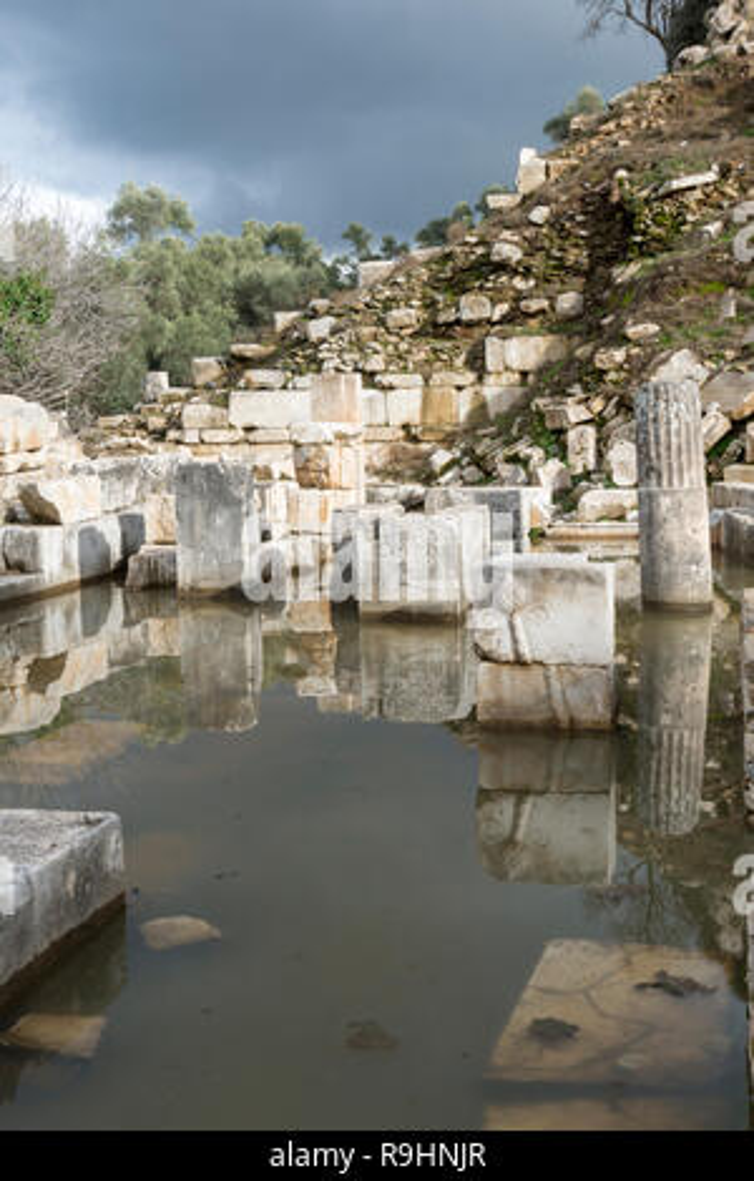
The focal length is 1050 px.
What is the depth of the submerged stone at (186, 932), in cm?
335.5
